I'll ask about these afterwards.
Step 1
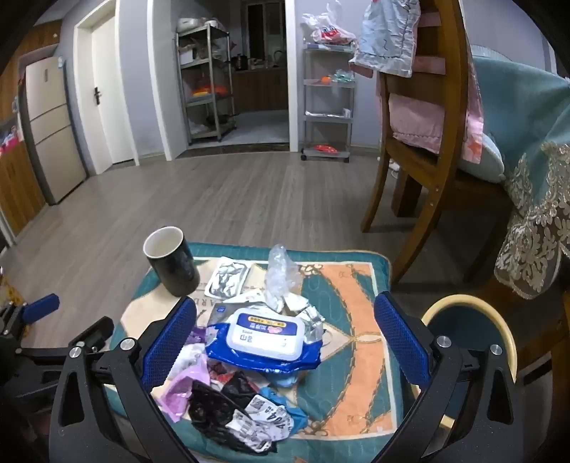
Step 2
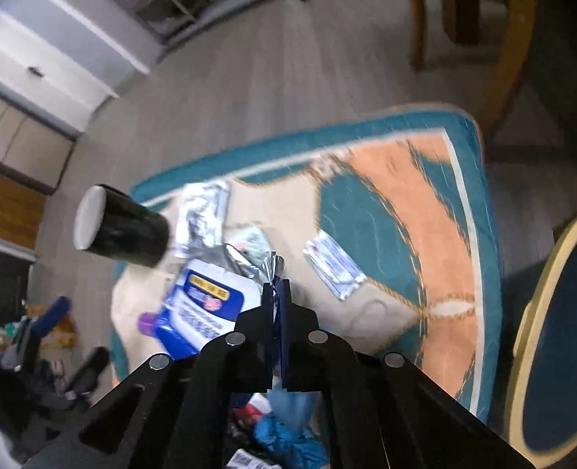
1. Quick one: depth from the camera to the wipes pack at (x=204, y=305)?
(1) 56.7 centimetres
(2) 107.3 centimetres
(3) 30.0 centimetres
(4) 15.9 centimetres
4
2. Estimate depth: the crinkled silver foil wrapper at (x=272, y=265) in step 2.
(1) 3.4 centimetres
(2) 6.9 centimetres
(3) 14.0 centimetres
3
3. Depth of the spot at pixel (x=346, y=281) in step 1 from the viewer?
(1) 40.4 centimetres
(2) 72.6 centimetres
1
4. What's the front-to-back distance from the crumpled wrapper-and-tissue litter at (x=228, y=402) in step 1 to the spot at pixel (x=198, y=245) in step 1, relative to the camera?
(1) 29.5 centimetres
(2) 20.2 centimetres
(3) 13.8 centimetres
1
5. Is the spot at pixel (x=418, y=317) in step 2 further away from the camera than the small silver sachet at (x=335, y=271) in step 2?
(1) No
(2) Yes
1
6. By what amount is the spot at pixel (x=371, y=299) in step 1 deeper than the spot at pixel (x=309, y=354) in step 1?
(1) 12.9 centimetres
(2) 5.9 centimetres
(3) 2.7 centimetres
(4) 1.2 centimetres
1
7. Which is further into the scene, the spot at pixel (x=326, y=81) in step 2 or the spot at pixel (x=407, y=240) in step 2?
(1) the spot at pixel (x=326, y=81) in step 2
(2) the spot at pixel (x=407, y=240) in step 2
1
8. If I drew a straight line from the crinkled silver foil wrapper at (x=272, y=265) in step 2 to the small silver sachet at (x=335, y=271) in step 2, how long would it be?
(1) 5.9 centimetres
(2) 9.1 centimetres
2
